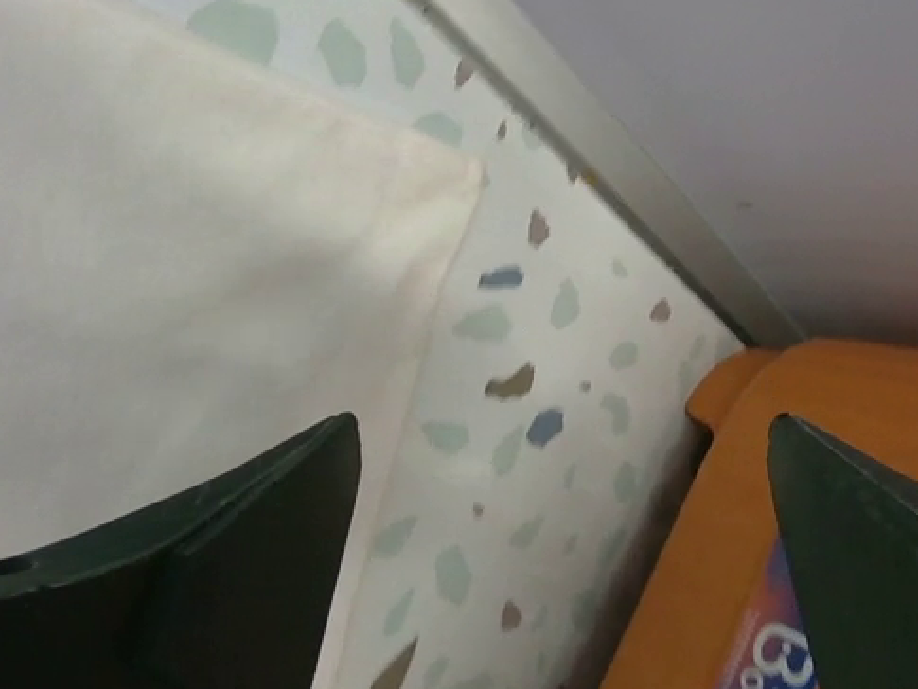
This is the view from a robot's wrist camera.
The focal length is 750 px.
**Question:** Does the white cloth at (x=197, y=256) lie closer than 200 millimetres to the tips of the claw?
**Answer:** yes

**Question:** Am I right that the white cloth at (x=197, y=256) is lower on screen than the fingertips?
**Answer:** no

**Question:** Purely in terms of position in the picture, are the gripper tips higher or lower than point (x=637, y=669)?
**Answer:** higher

